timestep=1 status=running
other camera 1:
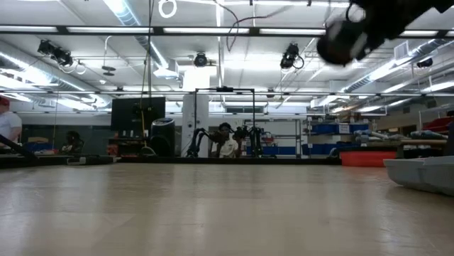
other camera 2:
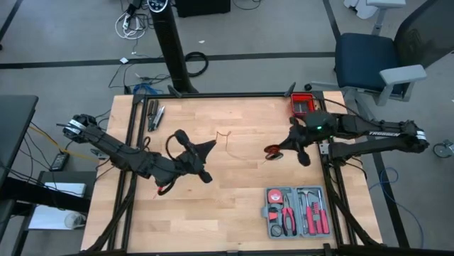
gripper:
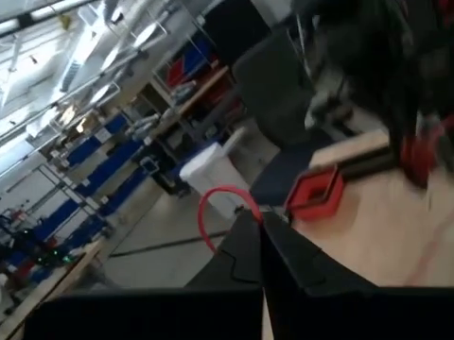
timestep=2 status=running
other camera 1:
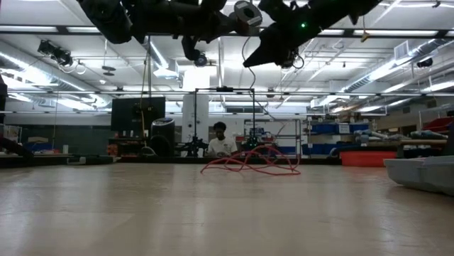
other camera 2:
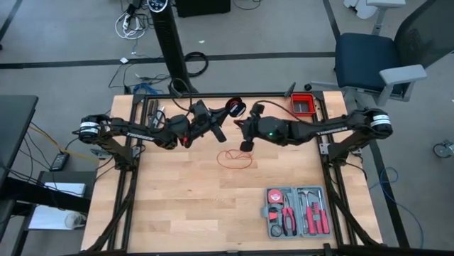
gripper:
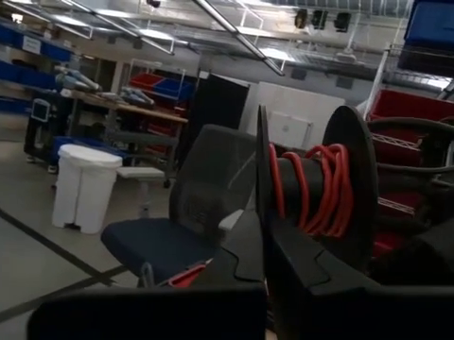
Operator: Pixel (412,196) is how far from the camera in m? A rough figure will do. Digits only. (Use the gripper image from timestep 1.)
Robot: 0.5
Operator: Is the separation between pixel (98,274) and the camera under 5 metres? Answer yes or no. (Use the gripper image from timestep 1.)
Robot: Yes.
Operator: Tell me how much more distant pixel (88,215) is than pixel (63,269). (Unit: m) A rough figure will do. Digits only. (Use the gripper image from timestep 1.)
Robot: 2.6
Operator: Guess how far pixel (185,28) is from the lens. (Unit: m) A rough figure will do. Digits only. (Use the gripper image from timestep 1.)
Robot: 5.3
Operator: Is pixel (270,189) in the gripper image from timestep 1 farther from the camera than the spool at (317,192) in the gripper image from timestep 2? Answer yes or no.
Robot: Yes.
